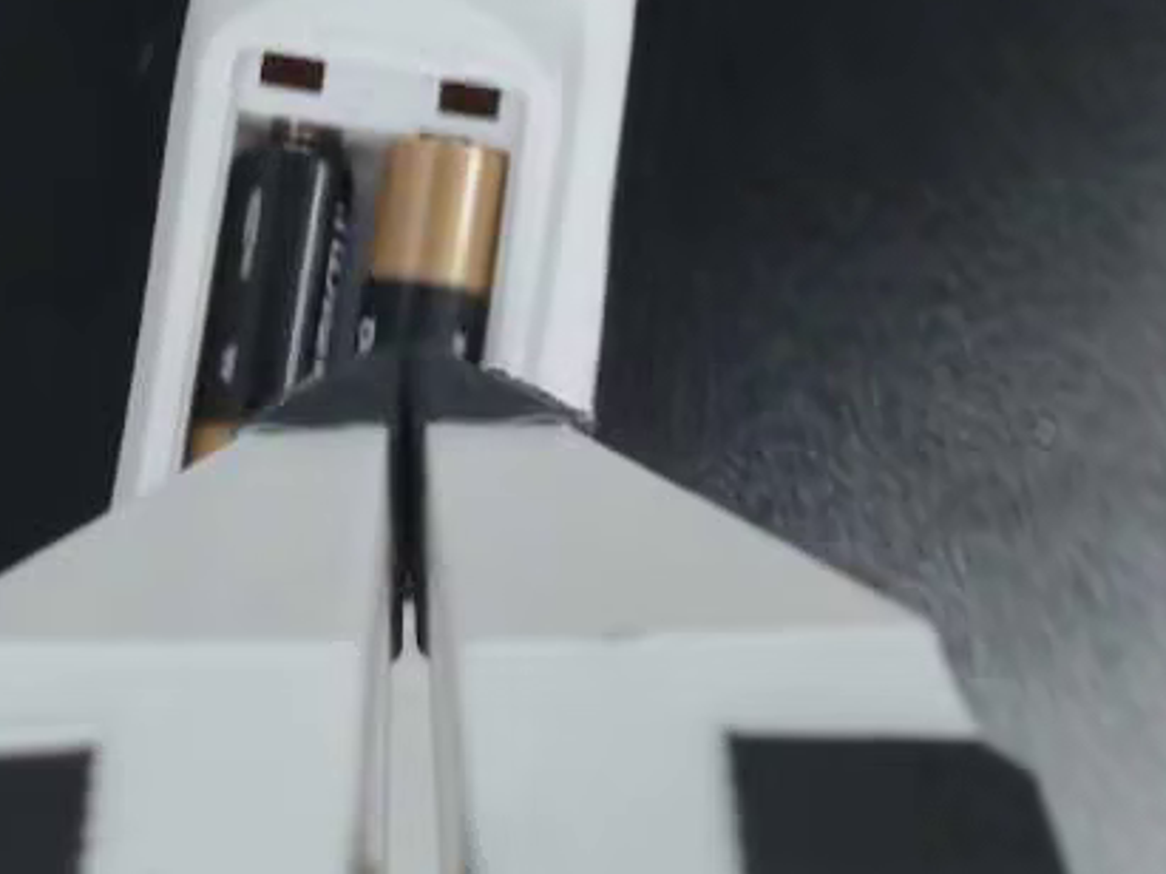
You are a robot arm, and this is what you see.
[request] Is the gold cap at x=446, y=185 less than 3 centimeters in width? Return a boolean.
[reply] true
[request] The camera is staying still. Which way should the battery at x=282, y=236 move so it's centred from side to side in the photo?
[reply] right
